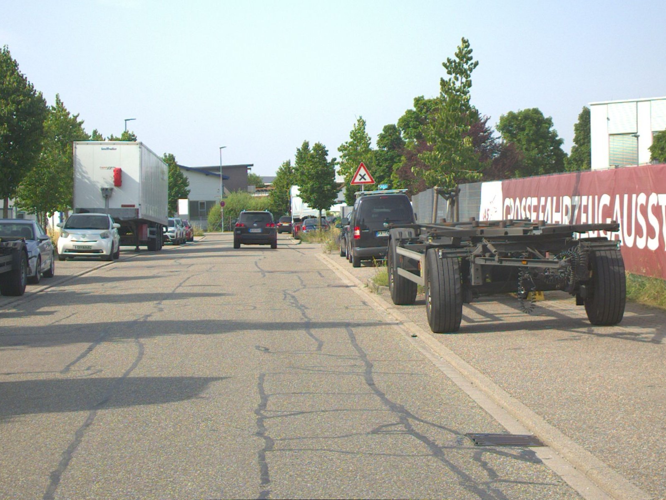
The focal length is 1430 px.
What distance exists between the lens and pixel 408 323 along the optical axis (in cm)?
2009

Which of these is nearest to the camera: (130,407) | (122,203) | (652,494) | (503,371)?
(652,494)

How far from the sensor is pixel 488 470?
349 inches

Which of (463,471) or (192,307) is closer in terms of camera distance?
(463,471)

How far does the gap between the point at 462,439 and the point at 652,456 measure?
4.99 ft

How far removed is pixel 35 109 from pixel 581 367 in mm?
33223

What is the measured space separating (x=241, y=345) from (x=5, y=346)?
3056 millimetres

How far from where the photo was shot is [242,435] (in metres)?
10.1

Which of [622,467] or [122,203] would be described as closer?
[622,467]

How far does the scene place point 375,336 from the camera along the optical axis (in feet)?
59.1

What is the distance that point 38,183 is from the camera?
5207 centimetres

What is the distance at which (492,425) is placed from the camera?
422 inches

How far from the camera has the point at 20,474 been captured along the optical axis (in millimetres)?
8597

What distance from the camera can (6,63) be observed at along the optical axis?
44.9m

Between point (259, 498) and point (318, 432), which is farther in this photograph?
point (318, 432)

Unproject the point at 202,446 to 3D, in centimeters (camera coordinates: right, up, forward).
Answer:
(-88, -132, 962)

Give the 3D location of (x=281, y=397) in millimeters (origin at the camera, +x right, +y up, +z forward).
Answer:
(-444, -1263, 12317)

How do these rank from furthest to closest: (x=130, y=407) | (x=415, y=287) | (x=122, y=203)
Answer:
(x=122, y=203) → (x=415, y=287) → (x=130, y=407)

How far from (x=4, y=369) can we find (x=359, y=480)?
7.28 meters

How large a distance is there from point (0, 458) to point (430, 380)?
5.20 meters

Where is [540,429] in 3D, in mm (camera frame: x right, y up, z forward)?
(1505, -1297, 10409)

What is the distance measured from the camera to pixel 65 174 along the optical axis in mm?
52082

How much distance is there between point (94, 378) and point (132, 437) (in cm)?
388
